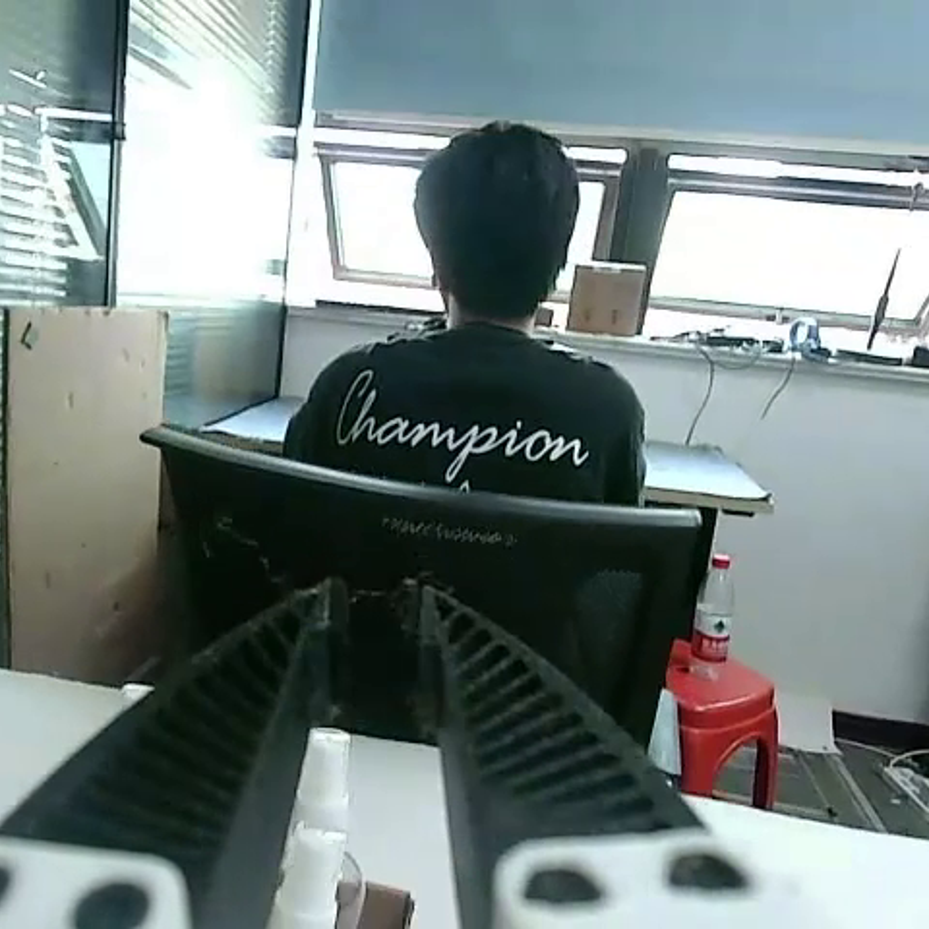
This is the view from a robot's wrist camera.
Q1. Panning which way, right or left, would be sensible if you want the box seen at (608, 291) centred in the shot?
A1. right

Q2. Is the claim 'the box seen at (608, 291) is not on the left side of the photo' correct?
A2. yes

